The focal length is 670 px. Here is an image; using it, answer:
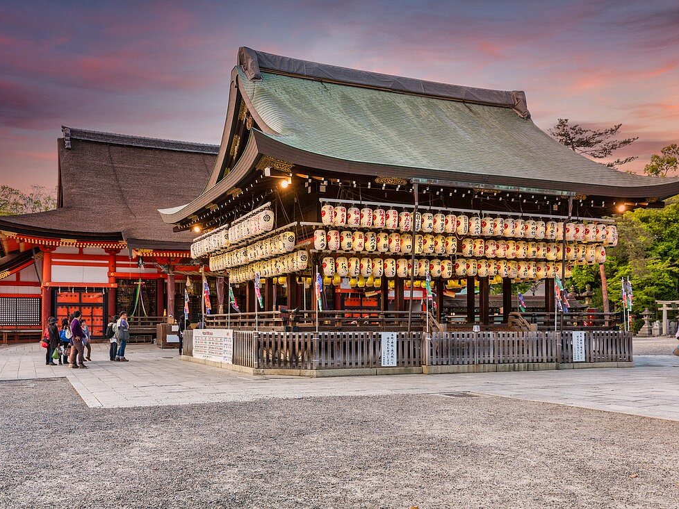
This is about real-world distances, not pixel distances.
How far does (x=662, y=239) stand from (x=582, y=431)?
157 ft

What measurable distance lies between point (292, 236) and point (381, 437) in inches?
402

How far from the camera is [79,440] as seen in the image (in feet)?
24.5

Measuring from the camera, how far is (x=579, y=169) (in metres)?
21.0

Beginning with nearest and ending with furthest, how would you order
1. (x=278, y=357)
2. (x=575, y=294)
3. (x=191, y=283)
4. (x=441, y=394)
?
(x=441, y=394) < (x=278, y=357) < (x=191, y=283) < (x=575, y=294)

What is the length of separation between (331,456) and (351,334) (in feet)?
29.6

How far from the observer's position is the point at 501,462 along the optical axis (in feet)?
20.5

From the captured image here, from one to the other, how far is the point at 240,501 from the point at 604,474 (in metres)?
3.11

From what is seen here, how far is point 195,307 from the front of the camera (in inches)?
1349

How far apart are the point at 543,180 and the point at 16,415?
13.8m

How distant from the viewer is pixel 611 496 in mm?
5123

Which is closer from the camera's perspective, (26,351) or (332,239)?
(332,239)

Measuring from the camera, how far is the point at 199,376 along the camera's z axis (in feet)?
50.9

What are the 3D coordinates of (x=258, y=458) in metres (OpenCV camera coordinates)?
(-0.78, 1.98, 6.46)

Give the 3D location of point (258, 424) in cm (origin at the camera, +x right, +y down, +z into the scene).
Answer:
(-102, 216, 845)

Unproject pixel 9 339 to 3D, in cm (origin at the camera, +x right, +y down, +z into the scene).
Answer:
(-1606, 412, 3221)

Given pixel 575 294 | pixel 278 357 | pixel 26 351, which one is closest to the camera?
pixel 278 357

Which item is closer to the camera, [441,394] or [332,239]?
[441,394]

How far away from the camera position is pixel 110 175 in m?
38.1

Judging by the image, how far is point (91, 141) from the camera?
40507 mm

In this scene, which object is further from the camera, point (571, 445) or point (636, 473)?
point (571, 445)

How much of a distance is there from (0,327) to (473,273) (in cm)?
2490

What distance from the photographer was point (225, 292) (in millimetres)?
33277
